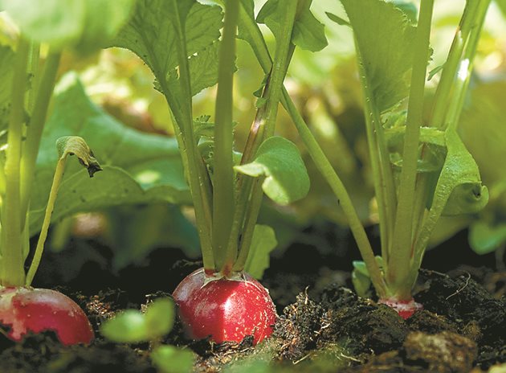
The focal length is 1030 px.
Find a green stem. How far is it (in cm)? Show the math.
Position in the image: (378, 166)
Endpoints: (357, 47), (386, 264)
Size in the image = sqrt((386 - 357)**2 + (264 - 47)**2) = 219 px
True size ~ 7.0 cm
Distance = focal length * true size / size in the image = 1030 * 7.0 / 219 = 32.9 cm
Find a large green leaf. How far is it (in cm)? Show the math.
Position in the image: (115, 155)
Endpoints: (41, 142), (185, 184)
Size in the image = sqrt((185 - 41)**2 + (184 - 142)**2) = 150 px
True size ~ 6.4 cm
Distance = focal length * true size / size in the image = 1030 * 6.4 / 150 = 43.9 cm
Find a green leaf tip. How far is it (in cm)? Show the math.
Position in the image: (279, 170)
Endpoints: (260, 145), (300, 198)
Size in the image = sqrt((300 - 260)**2 + (198 - 145)**2) = 66 px
True size ~ 1.7 cm
Distance = focal length * true size / size in the image = 1030 * 1.7 / 66 = 26.5 cm
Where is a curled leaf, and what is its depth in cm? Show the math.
Position in the image: (454, 189)
Endpoints: (420, 260), (467, 150)
Size in the image = sqrt((467 - 420)**2 + (260 - 150)**2) = 120 px
True size ~ 3.5 cm
Distance = focal length * true size / size in the image = 1030 * 3.5 / 120 = 30.0 cm
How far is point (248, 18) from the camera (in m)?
0.302
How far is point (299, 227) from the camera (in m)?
0.557
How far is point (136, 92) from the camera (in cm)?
59.2
